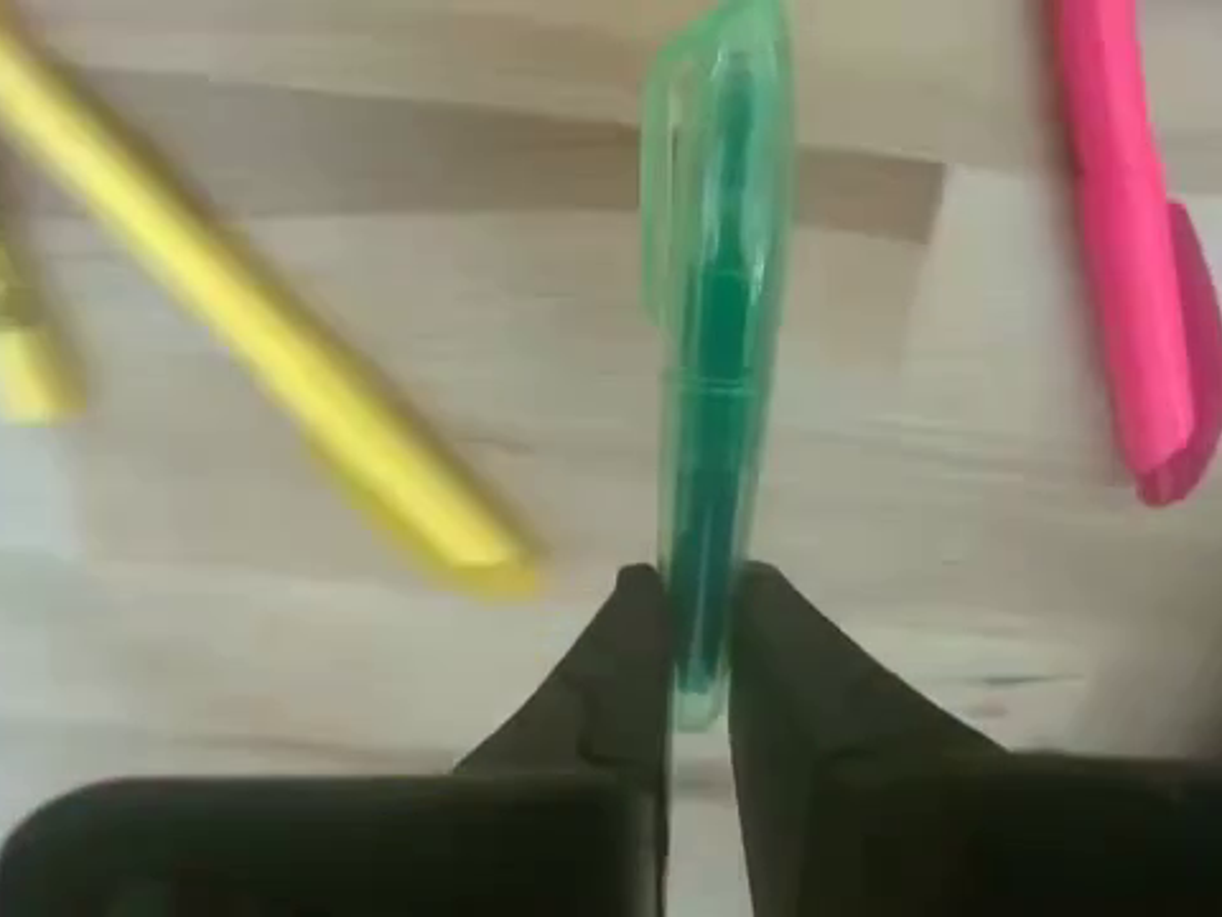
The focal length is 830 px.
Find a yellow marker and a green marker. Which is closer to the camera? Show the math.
Yellow marker: pixel (370, 441), depth ≈ 14.8 cm
Green marker: pixel (726, 271), depth ≈ 9.7 cm
Compare the depths: 9.7 < 14.8
Answer: green marker
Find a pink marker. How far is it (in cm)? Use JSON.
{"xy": [1144, 255], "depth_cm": 13.4}
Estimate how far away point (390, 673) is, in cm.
18.1
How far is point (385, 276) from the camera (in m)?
0.143
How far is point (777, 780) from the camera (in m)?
0.073
